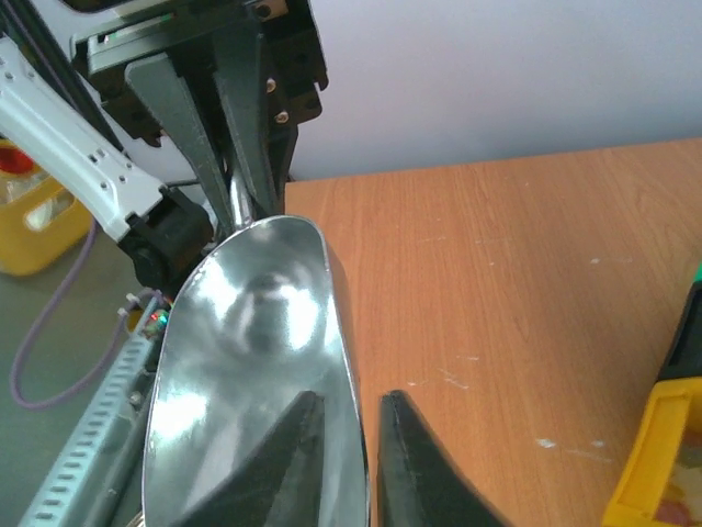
I want to know how far pixel <251, 88> is from pixel <287, 79>. Answer in centimeters. A rough figure will do. -> 5
Determine whether pixel <358, 110> is positioned farther from the camera than pixel <287, 79>. -> yes
What's the distance to pixel <251, 88> from the camera position? Answer in centimeters. A rough figure will do. -> 16
Please determine how far apart pixel <461, 501> and pixel <541, 80> are. Answer in centimeters. A rough figure will do. -> 67
What is the depth value of pixel <541, 80>? Answer in centimeters. A rough figure will do. -> 60
